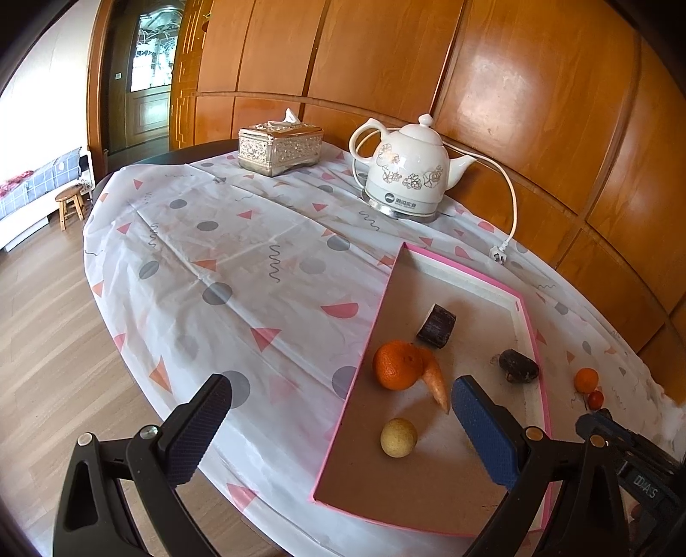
depth of the surface at (342, 194) - 18 inches
closest to lens, the surface at (557, 225) or the surface at (375, 471) - The surface at (375, 471)
point-to-point distance the surface at (557, 225)–the surface at (477, 413) - 21 inches
